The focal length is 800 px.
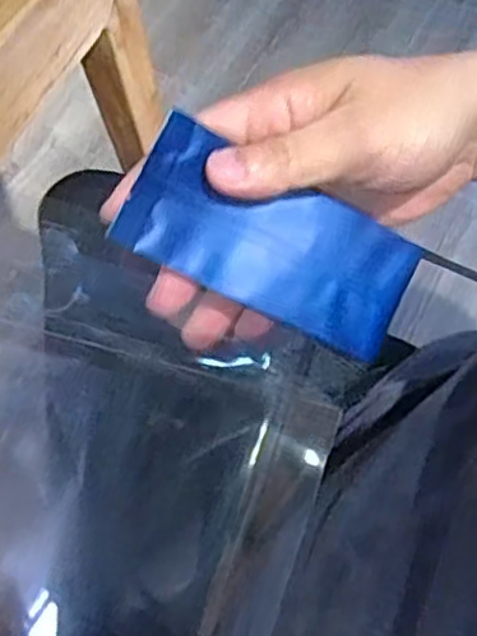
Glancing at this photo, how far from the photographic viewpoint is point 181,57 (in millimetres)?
1525

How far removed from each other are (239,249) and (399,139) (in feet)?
0.245

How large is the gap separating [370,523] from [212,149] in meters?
0.165

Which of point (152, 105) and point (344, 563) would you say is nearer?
point (344, 563)

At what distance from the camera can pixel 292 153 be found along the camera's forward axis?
0.297m

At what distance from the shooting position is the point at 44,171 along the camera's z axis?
4.715ft

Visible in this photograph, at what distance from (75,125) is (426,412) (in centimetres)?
125.5

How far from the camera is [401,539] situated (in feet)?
1.038

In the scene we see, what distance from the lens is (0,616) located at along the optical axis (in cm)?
114.2

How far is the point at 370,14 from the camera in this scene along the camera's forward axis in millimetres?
1620

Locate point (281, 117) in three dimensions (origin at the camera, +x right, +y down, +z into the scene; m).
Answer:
(0.017, -0.078, 0.306)

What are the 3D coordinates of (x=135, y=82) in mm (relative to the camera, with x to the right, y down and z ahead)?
(-107, -249, 830)

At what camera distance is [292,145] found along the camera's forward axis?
0.976 feet

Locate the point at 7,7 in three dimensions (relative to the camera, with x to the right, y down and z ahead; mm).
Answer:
(-177, -239, 608)

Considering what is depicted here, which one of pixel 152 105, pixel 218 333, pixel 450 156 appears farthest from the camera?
pixel 152 105

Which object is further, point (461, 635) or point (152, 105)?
point (152, 105)

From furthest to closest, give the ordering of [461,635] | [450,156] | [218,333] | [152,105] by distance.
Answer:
[152,105]
[218,333]
[450,156]
[461,635]

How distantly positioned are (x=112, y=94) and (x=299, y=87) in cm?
57.9

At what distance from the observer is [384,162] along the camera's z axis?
0.980 ft

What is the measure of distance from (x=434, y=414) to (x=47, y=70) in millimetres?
468

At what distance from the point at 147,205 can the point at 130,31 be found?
0.530 metres

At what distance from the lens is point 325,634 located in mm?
326
